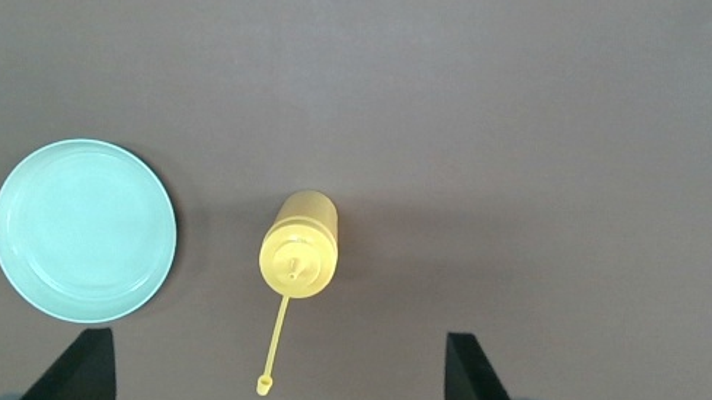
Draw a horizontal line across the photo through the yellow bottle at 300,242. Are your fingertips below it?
Yes.
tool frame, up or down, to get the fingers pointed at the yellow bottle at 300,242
It's down in the gripper's frame.
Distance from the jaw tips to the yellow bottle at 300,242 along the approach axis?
About 0.28 metres along the axis.
